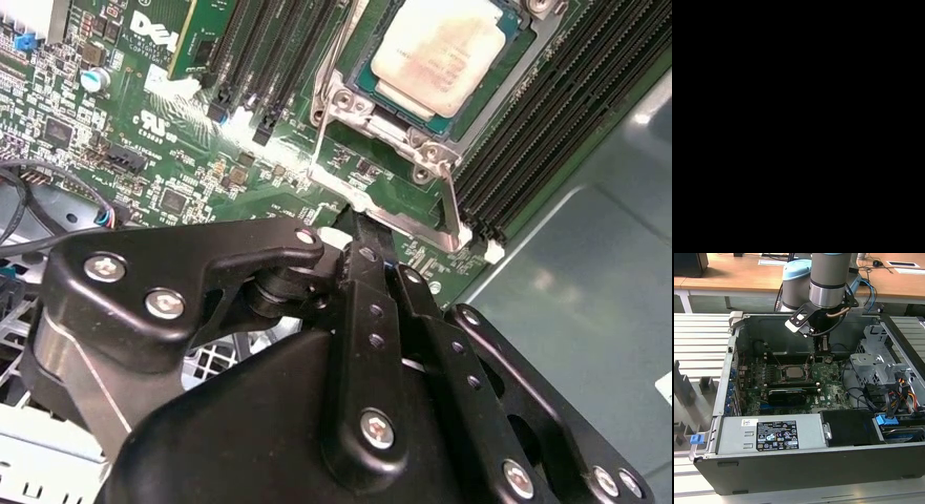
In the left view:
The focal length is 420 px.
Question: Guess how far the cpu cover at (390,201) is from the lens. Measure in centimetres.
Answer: Around 20.9 cm.

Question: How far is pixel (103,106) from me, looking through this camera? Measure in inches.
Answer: Around 7.3 in.

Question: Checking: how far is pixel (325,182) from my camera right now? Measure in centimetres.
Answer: Around 19.7 cm.

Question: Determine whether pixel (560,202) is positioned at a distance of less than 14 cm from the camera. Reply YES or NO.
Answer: NO.

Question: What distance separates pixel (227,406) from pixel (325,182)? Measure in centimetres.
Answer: Around 14.7 cm.

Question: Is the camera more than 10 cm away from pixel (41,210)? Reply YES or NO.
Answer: YES.

